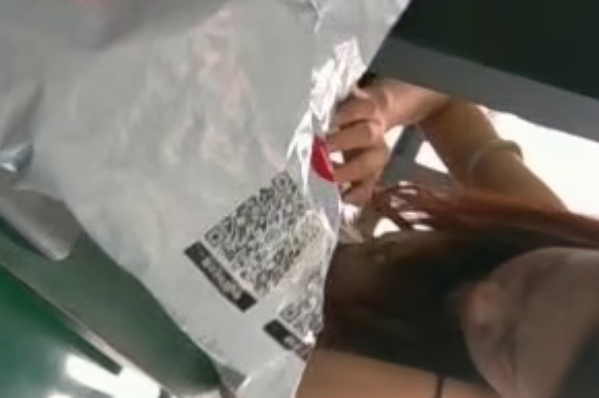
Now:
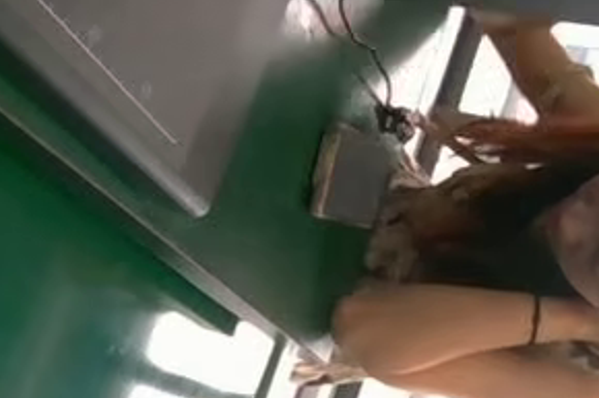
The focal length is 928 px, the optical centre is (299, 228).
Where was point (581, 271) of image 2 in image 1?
[487, 355]
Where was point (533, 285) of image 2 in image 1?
[438, 365]
